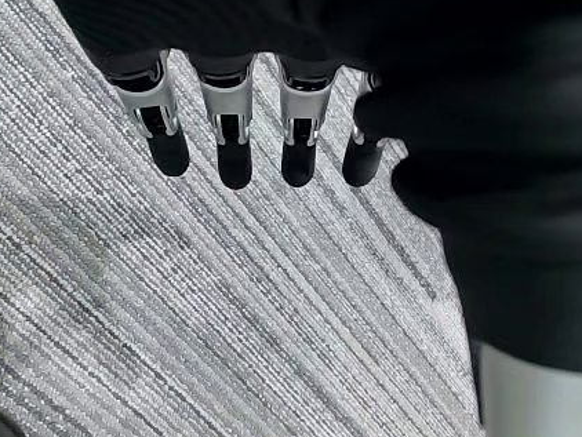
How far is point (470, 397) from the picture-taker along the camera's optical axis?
501 millimetres

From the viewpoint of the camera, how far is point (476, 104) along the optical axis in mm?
52

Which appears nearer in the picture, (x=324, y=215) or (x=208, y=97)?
(x=208, y=97)

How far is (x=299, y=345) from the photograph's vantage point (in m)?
0.38

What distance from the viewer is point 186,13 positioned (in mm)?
78

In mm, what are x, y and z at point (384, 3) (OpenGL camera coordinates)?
(11, 25, -56)

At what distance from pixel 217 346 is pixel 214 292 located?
4.3cm

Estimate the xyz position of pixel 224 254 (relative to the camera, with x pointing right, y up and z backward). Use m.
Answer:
(-0.056, -0.030, -0.356)

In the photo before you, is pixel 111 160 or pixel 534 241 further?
pixel 111 160

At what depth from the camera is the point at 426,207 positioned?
0.06m

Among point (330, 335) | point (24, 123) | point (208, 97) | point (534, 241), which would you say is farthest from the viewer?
point (330, 335)

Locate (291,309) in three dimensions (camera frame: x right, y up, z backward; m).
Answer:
(0.001, -0.082, -0.382)

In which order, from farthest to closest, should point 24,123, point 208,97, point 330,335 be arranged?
point 330,335 → point 24,123 → point 208,97

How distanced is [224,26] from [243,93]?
8.0cm

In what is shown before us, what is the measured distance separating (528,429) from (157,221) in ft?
0.99

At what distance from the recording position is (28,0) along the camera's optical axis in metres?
0.31

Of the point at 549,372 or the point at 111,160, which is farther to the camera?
the point at 111,160

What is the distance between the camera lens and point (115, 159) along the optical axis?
12.65 inches

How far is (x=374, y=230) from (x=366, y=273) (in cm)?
5.0

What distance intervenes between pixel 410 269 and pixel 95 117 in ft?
1.15

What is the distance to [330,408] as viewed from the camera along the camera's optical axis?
380 mm

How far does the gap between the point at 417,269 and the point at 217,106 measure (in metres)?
0.39

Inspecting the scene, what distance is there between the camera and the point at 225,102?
161 mm
